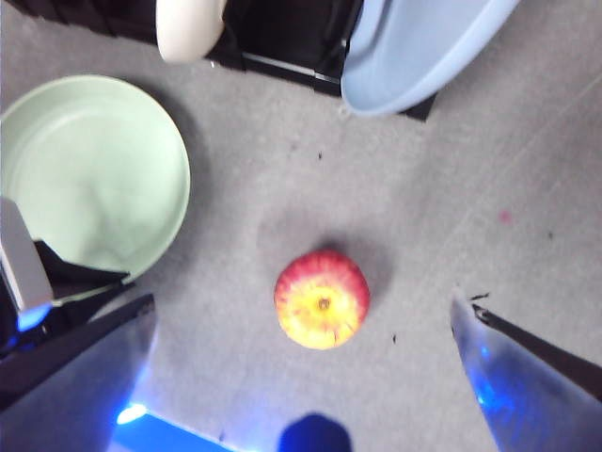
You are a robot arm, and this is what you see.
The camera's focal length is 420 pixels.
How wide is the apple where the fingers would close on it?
66 millimeters
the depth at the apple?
296 millimeters
